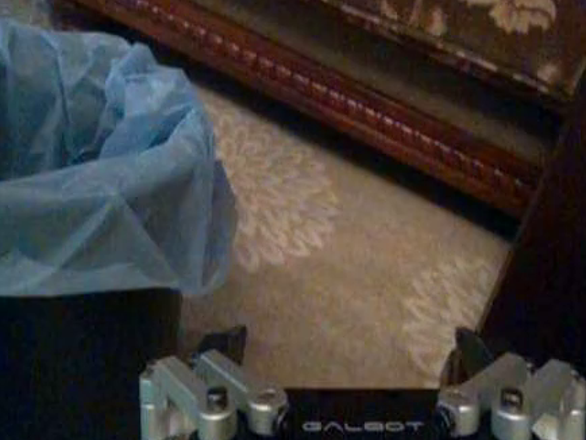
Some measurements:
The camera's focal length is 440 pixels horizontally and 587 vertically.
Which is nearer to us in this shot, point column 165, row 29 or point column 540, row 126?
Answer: point column 540, row 126
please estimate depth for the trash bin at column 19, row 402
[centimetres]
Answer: 33.8 cm
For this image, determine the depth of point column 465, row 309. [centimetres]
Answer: 74.5 cm
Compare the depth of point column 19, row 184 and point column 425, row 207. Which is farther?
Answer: point column 425, row 207
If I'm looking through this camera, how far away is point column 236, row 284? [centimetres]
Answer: 66.6 cm
